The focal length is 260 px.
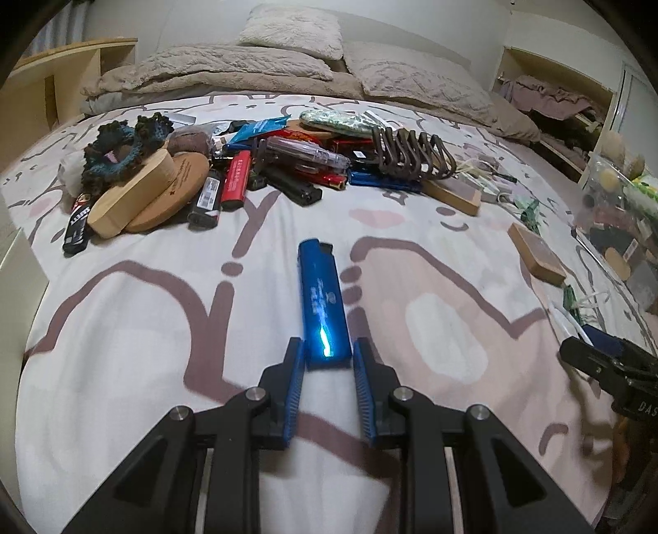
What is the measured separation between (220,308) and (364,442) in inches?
3.77

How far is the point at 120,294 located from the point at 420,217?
239 mm

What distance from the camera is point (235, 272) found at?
0.143 m

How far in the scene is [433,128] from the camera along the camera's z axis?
57.7 centimetres

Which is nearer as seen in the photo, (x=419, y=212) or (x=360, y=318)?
(x=360, y=318)

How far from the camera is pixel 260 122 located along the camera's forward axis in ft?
0.881

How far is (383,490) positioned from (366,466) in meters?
0.013

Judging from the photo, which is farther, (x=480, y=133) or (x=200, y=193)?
(x=480, y=133)

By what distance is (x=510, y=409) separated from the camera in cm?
9.6

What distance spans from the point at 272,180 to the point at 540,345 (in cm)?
26.3

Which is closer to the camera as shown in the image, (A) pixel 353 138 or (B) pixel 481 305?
(B) pixel 481 305

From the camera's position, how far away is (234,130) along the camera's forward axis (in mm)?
293

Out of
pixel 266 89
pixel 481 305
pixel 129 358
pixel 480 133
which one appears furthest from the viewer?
pixel 480 133

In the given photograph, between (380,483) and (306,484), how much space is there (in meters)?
0.030

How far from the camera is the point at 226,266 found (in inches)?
5.73

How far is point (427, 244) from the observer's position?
191mm

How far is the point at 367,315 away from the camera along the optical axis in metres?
0.134

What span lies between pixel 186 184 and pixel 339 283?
14.0cm

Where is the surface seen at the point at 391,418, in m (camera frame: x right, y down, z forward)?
(0.019, 0.046, 0.066)

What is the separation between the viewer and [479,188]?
0.277 meters

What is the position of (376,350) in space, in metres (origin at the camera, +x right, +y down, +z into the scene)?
(0.023, 0.041, 0.119)

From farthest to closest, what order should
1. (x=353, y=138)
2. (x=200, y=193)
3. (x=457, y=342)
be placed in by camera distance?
(x=353, y=138) → (x=200, y=193) → (x=457, y=342)

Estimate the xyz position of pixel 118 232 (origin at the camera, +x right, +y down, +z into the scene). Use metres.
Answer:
(-0.165, -0.030, 0.148)
